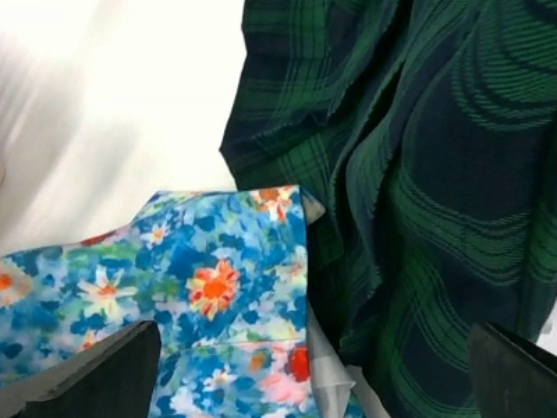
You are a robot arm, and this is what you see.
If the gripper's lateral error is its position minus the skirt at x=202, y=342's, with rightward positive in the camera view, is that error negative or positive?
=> positive
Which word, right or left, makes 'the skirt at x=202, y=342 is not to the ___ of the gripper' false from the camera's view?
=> left
